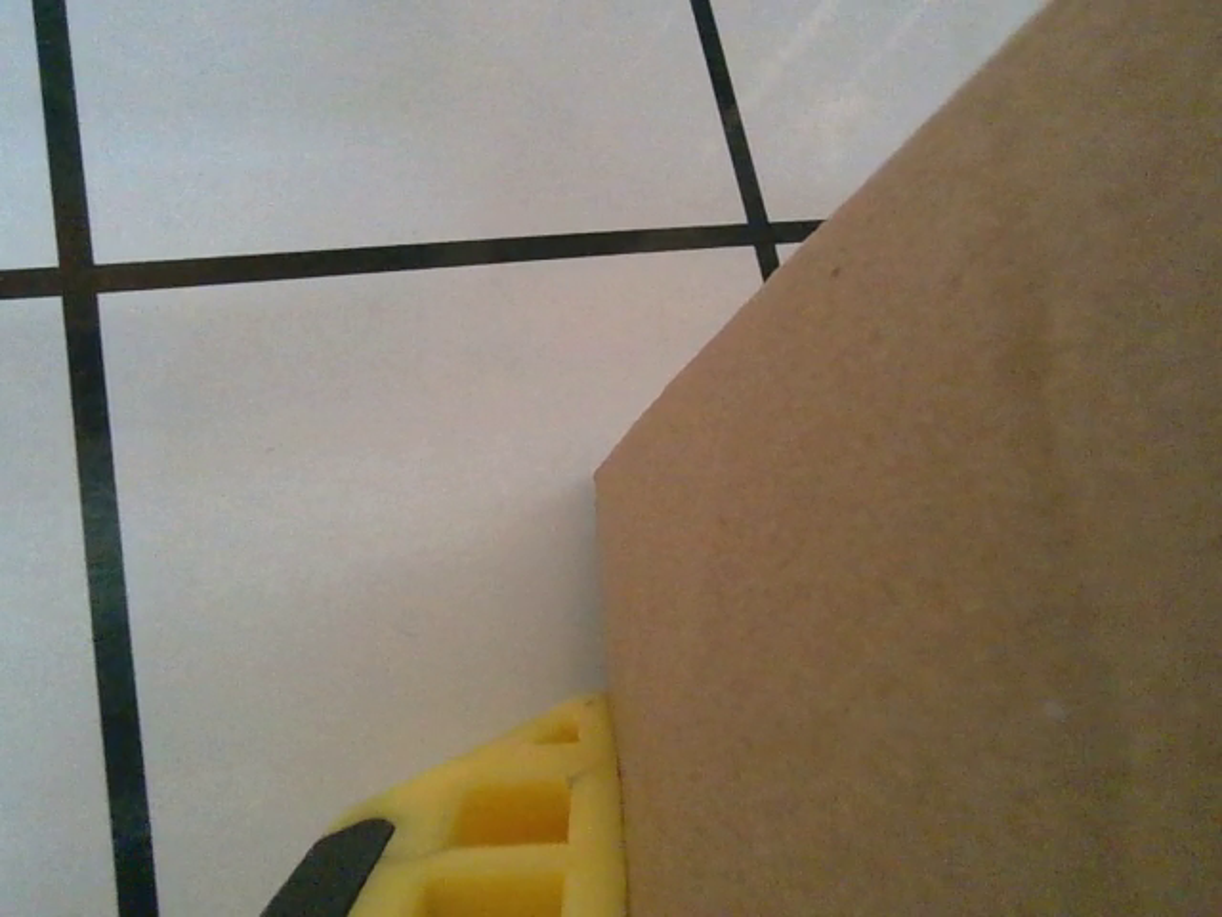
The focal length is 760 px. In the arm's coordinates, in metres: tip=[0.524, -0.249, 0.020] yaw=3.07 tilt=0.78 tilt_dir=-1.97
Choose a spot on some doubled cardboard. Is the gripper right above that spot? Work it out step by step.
Doubled cardboard: pixel (909, 526)
Where the gripper would land: (618, 737)
Offset right in the picture ≈ -0.001 m
Offset up in the picture ≈ 0.017 m
Picture right, in the arm's axes = (cos(yaw), sin(yaw)) = (cos(3.07), sin(3.07)) = (-0.997, 0.072)
Picture up, in the arm's axes = (-sin(yaw), cos(yaw)) = (-0.072, -0.997)
Move = offset right × picture right + offset up × picture up = -0.001 × (-0.997, 0.072) + 0.017 × (-0.072, -0.997) = (0.000, -0.017) m
New position = tip + move = (0.524, -0.249) + (0.000, -0.017) = (0.524, -0.266) m
Distance to move = √(0.000² + (-0.017)²) = 0.017 m
Lined up (within 0.02 m)? 0.017 < 0.02, so yes
